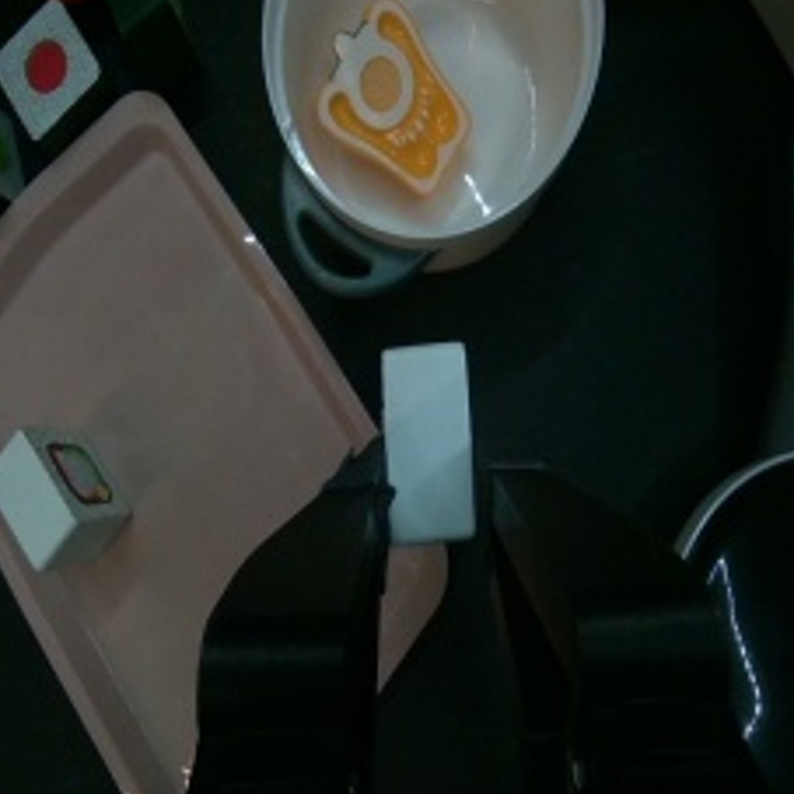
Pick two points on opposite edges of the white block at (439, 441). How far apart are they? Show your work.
True size ≈ 1.9 cm
Endpoints: (387, 445), (471, 440)
Size in the image = √((471 − 387)² + (445 − 440)²) = 84 px
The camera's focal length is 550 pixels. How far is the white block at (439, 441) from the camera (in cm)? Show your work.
Distance from the camera = focal length × true size ÷ size in the image = 550 × 1.9 ÷ 84 = 12.4 cm
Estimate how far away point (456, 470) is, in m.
0.124
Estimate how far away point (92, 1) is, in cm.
26.5
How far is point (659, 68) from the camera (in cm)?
24.6
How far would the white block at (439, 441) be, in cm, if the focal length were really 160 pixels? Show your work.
Distance from the camera = focal length × true size ÷ size in the image = 160 × 1.9 ÷ 84 = 3.6 cm
